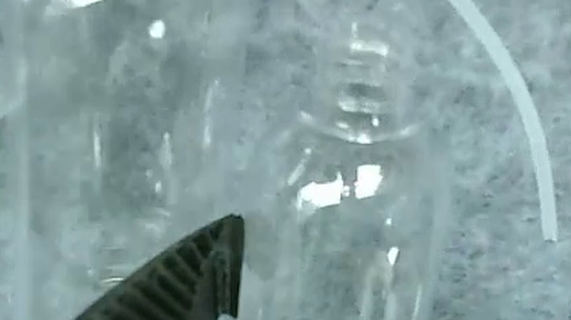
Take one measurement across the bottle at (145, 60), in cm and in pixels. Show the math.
True span ≈ 4.8 cm
Edge pixels: (28, 69), (243, 54)
Span in the image = sqrt((243 - 28)^2 + (69 - 54)^2) = 216 px
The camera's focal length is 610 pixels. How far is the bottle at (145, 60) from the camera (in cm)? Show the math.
Distance from the camera = focal length * true span / span in the image = 610 * 4.8 / 216 = 13.6 cm
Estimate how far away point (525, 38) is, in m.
0.13
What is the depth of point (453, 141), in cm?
13.8
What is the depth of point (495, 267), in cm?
15.0
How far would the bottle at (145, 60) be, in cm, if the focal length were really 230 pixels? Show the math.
Distance from the camera = focal length * true span / span in the image = 230 * 4.8 / 216 = 5.1 cm
